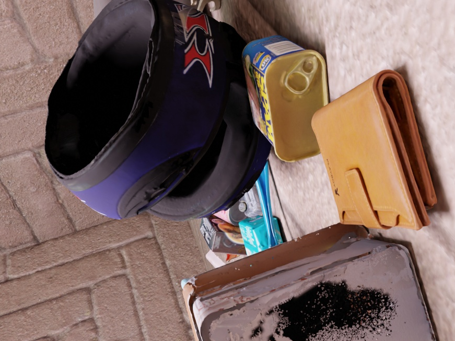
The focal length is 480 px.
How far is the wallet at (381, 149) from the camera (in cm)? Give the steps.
Edges: (373, 75), (417, 230)
Real size ≈ 12.4 cm
Size in pixels = sqrt((417 - 373)^2 + (230 - 75)^2) = 161 px
Depth = focal length * real size / size in pixels = 480 * 12.4 / 161 = 37.0 cm
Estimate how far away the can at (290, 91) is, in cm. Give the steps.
Edges: (279, 35), (301, 160)
Real size ≈ 12.2 cm
Size in pixels = sqrt((301 - 279)^2 + (160 - 35)^2) = 127 px
Depth = focal length * real size / size in pixels = 480 * 12.2 / 127 = 46.1 cm
